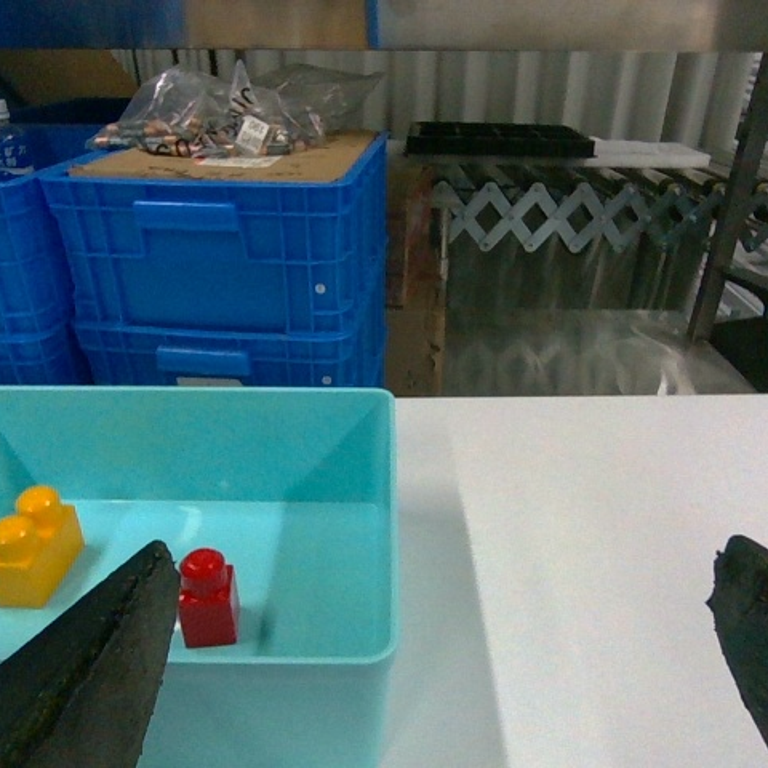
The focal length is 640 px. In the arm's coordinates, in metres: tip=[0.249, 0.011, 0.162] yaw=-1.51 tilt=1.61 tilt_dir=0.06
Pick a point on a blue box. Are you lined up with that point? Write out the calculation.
Blue box: at (276, 479)
Spot straight below the gripper: below the image
Offset right in the image ≈ -0.090 m
Offset up in the image ≈ 0.330 m
Image right, in the arm's axes = (cos(yaw), sin(yaw)) = (cos(-1.51), sin(-1.51)) = (0.061, -0.998)
Image up, in the arm's axes = (-sin(yaw), cos(yaw)) = (0.998, 0.061)
Move = offset right × image right + offset up × image up = -0.090 × (0.061, -0.998) + 0.330 × (0.998, 0.061) = (0.324, 0.110) m
New position = tip + move = (0.249, 0.011) + (0.324, 0.110) = (0.573, 0.121) m
Distance to move = √(0.324² + 0.110²) = 0.342 m
Lined up (within 0.02 m)? 0.342 ≥ 0.02, so no
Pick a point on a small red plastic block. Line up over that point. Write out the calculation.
Small red plastic block: at (207, 600)
Spot straight below the gripper: below the image
Offset right in the image ≈ -0.107 m
Offset up in the image ≈ 0.190 m
Image right, in the arm's axes = (cos(yaw), sin(yaw)) = (cos(-1.51), sin(-1.51)) = (0.061, -0.998)
Image up, in the arm's axes = (-sin(yaw), cos(yaw)) = (0.998, 0.061)
Move = offset right × image right + offset up × image up = -0.107 × (0.061, -0.998) + 0.190 × (0.998, 0.061) = (0.183, 0.118) m
New position = tip + move = (0.249, 0.011) + (0.183, 0.118) = (0.432, 0.129) m
Distance to move = √(0.183² + 0.118²) = 0.218 m
Lined up to begin with (within 0.02 m)? 0.218 ≥ 0.02, so no
